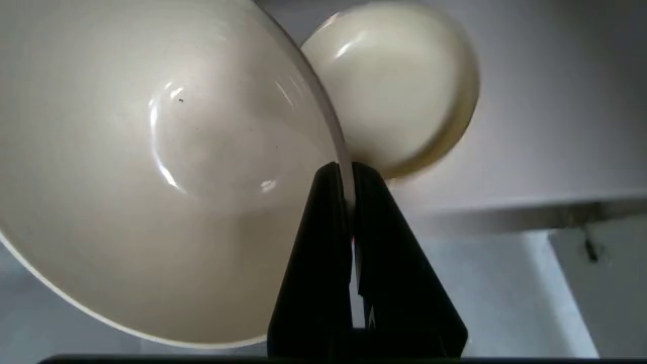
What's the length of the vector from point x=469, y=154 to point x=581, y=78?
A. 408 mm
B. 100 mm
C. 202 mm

B.

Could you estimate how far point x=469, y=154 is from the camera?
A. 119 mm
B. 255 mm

B.

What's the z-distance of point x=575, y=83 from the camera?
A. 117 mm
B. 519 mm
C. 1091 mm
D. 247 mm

D.

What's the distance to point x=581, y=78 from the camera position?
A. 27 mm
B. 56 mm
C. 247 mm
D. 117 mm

C.

